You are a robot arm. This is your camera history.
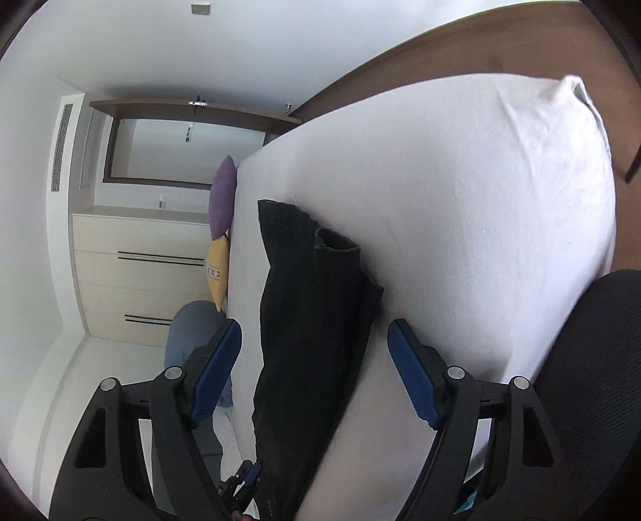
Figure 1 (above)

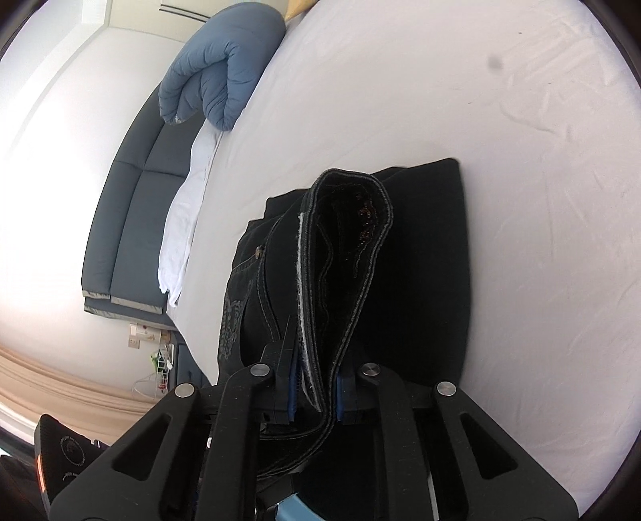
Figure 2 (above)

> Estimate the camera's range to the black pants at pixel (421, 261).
Somewhere near 14.0 centimetres.
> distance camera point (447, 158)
Roughly 13.6 centimetres.
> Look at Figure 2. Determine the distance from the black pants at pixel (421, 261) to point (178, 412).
13.7 centimetres
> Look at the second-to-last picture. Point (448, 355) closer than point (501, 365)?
no
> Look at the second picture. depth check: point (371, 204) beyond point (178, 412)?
yes
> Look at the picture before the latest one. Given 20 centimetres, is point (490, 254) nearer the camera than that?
yes
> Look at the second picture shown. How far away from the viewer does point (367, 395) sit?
Close to 7.7 centimetres.
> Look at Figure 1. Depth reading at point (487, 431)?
Close to 7.7 centimetres.
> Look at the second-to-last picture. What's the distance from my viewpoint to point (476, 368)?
It's about 9.3 centimetres away.
